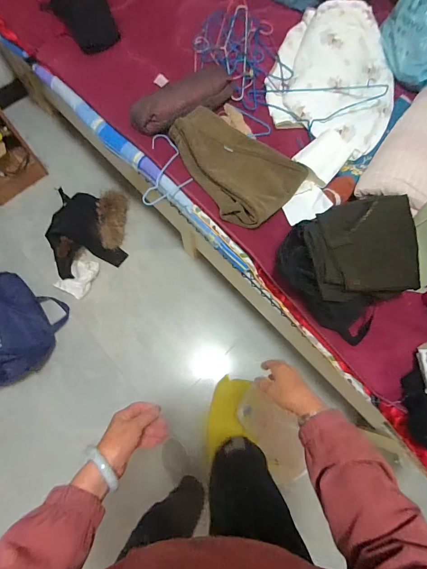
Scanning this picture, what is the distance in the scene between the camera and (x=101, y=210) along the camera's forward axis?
1354mm

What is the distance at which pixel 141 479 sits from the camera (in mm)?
1123

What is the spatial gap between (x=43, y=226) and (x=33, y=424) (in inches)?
31.38

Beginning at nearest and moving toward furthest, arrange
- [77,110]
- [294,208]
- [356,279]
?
[356,279]
[294,208]
[77,110]

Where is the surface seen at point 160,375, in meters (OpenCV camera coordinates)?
(-0.211, 0.365, 1.259)

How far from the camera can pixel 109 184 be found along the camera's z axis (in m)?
1.415

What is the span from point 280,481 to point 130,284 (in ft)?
2.948

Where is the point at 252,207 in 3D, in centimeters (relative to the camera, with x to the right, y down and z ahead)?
(10.9, -21.8, 88.9)

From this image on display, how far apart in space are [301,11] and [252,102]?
475 millimetres

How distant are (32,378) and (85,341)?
0.243 m

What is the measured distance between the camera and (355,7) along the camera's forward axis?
1027 mm

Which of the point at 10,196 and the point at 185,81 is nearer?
the point at 185,81

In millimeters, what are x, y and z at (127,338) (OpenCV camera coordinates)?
(-352, 223, 1286)

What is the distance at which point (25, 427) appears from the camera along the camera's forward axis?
121.5 centimetres

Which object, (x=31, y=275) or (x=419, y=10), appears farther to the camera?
(x=31, y=275)

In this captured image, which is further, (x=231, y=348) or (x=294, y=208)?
(x=231, y=348)

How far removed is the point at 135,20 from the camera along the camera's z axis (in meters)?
1.185

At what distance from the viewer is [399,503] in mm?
374

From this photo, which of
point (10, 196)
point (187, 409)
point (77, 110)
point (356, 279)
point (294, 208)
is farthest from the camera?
point (10, 196)

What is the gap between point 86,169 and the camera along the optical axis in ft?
4.690

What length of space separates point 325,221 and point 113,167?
106.4cm

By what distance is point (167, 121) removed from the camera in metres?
0.970

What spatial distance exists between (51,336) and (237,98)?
113.3cm
